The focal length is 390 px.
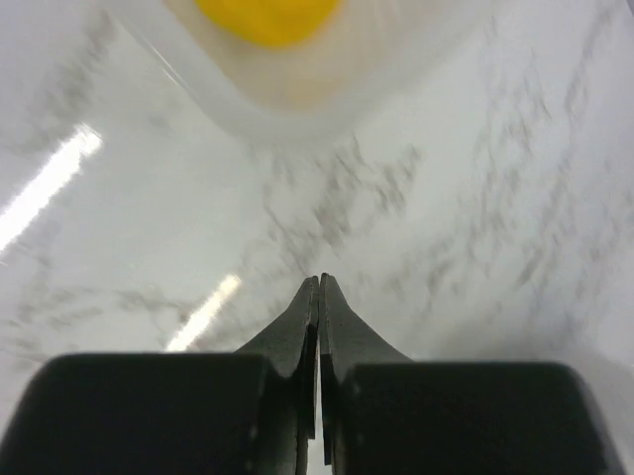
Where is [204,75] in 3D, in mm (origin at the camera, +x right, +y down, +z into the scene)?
(-66, -91, 215)

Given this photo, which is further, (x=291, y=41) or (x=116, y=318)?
(x=116, y=318)

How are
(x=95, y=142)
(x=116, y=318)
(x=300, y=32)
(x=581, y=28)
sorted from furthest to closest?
(x=581, y=28) > (x=116, y=318) > (x=95, y=142) > (x=300, y=32)

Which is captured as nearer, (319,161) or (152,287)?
(152,287)

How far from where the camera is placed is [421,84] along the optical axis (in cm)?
26.3

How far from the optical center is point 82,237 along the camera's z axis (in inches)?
8.24

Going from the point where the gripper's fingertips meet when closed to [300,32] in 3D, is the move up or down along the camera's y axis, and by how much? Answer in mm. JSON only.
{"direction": "up", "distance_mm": 115}

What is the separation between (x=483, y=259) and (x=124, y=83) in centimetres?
27.8

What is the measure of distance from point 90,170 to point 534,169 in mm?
316

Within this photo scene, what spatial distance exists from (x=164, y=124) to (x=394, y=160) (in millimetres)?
147

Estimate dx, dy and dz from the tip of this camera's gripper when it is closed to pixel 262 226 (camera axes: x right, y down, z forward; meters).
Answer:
(-0.036, -0.027, 0.094)

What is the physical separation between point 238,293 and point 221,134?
0.098m

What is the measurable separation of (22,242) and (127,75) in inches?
4.07

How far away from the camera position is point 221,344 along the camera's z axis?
0.249 meters

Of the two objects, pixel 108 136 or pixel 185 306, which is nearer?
pixel 108 136

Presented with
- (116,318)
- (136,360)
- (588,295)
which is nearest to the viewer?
(136,360)

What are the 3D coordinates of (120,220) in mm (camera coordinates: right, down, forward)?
(-112, -11, 214)

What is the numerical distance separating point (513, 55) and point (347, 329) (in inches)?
11.07

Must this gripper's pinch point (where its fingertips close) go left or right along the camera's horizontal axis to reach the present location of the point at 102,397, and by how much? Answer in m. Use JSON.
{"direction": "left", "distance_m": 0.017}

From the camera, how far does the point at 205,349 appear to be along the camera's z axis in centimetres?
24.6

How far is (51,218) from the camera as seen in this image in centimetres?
20.2

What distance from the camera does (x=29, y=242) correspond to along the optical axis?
0.659 feet

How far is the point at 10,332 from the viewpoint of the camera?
20.6 cm

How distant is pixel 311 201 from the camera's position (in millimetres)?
252

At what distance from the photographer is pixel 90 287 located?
215 millimetres

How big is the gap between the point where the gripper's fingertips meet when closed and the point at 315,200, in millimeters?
112

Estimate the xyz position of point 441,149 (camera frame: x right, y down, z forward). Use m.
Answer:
(0.085, -0.064, 0.279)
